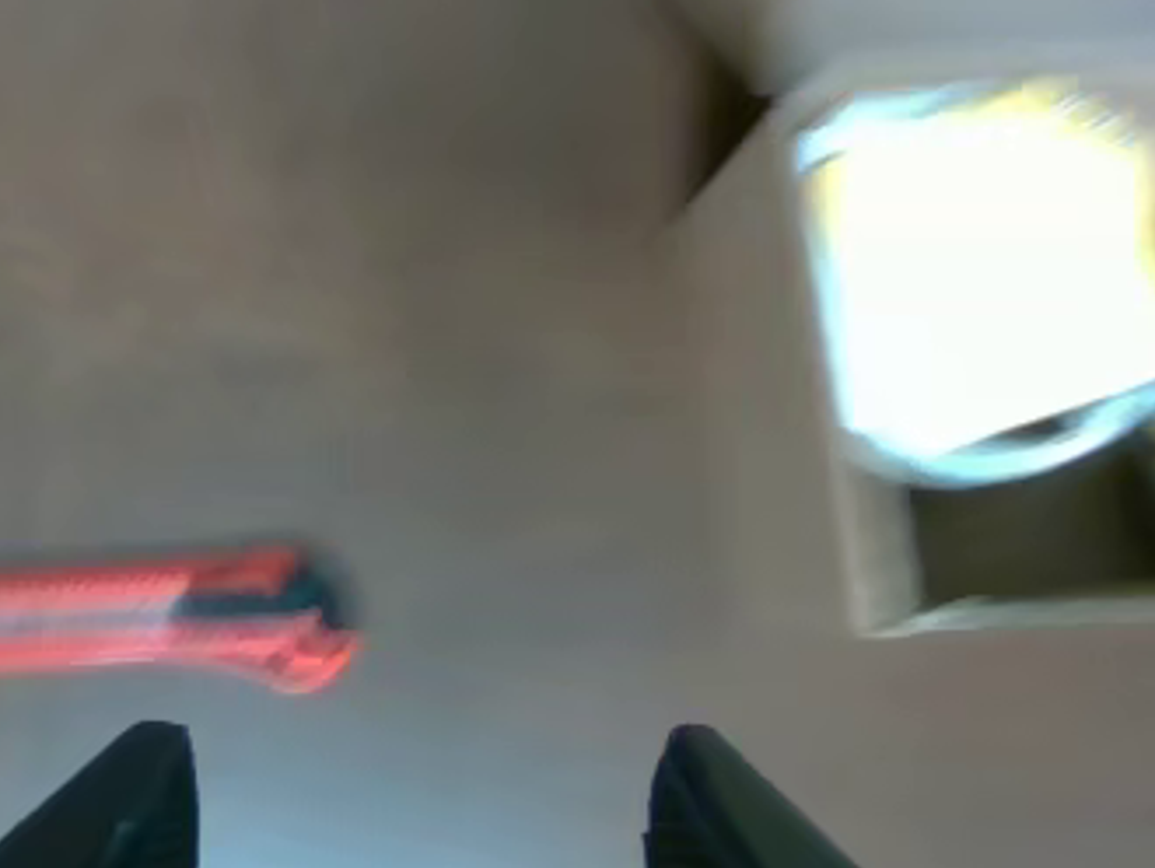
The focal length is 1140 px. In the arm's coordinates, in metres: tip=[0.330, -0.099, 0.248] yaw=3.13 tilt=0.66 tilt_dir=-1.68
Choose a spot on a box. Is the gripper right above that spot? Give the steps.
Box: pixel (1107, 561)
Going straight down, the gripper lands at: (339, 667)
Error right in the picture ≈ 0.251 m
Error up in the picture ≈ 0.035 m
Picture right, in the arm's axes = (cos(yaw), sin(yaw)) = (cos(3.13), sin(3.13)) = (-1.000, 0.012)
Picture up, in the arm's axes = (-sin(yaw), cos(yaw)) = (-0.012, -1.000)
Move = error right · picture right + error up · picture up = 0.251 · (-1.000, 0.012) + 0.035 · (-0.012, -1.000) = (-0.251, -0.032) m
Target = tip + move = (0.330, -0.099) + (-0.251, -0.032) = (0.079, -0.131) m
Distance to move = √((-0.251)² + (-0.032)²) = 0.253 m
Lined up (within 0.02 m)? 0.253 ≥ 0.02, so no
